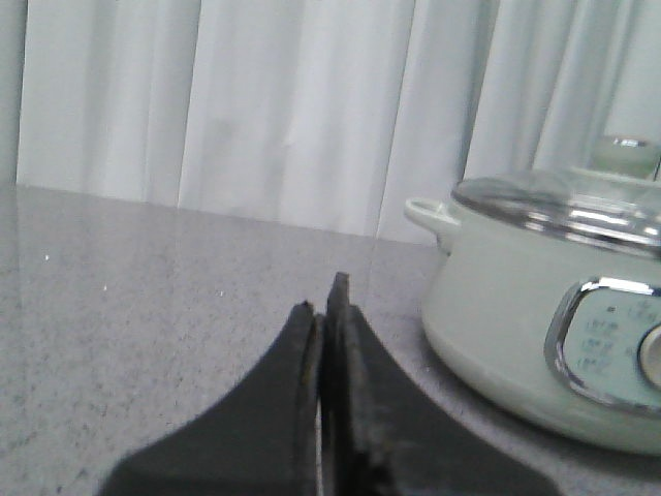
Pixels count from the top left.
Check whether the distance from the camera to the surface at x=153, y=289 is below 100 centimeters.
Yes.
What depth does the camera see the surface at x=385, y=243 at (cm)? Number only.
78.0
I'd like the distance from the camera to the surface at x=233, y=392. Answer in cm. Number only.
8.1
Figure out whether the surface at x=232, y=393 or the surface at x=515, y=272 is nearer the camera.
surface at x=232, y=393
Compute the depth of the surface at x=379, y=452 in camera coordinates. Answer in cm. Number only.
6.3
